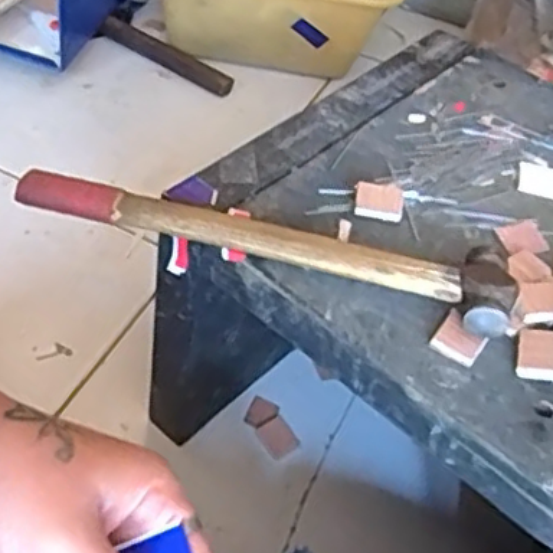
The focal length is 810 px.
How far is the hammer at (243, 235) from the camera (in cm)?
39.3
